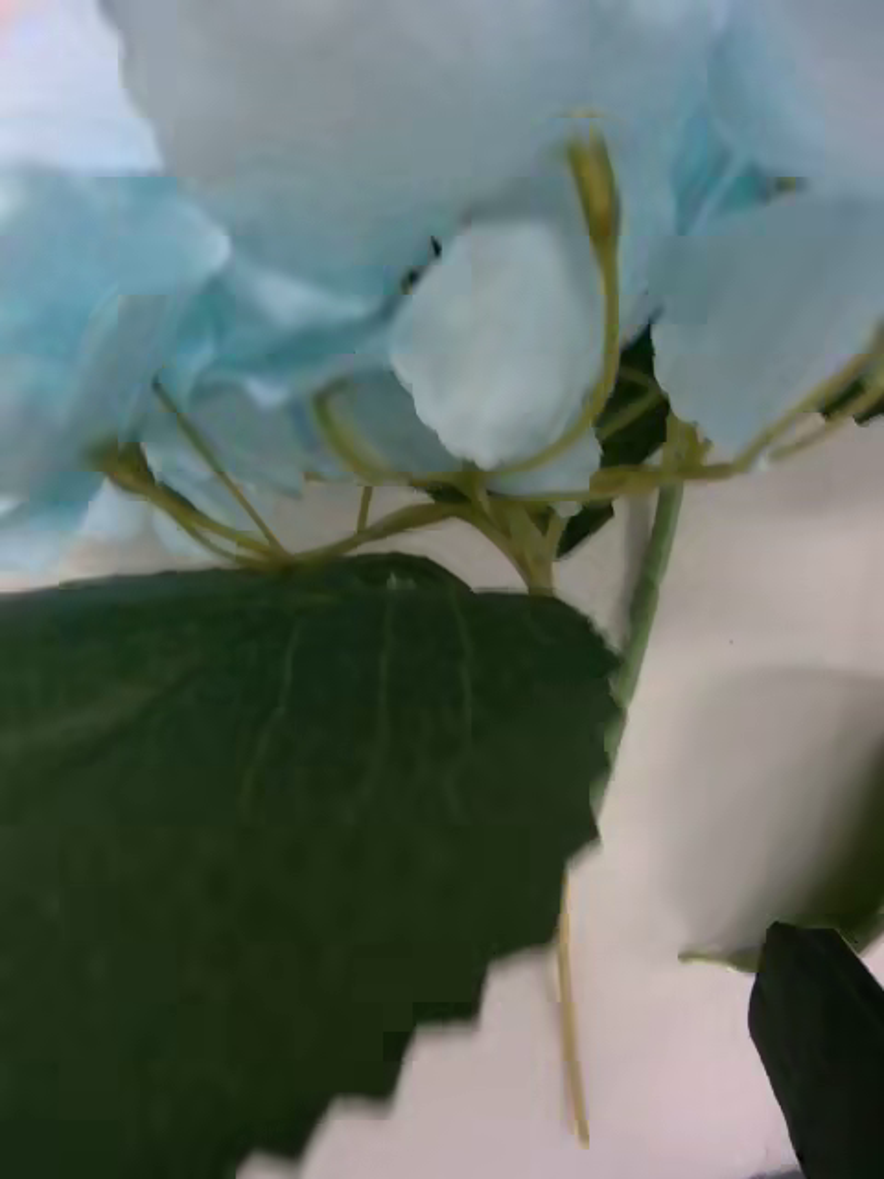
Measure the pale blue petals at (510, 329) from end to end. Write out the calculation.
True span ≈ 2.1 cm
Edges: (434, 430), (569, 253)
Span in the image = √((569 − 434)² + (430 − 253)²) = 223 px
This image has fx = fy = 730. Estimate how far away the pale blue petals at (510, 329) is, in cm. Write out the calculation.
Distance = focal length × true span / span in the image = 730 × 2.1 / 223 = 6.9 cm
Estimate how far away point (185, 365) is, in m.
0.084
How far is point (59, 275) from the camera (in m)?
0.075
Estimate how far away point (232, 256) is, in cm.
7.5
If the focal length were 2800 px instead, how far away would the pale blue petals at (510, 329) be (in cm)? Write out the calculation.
Distance = focal length × true span / span in the image = 2800 × 2.1 / 223 = 26.4 cm
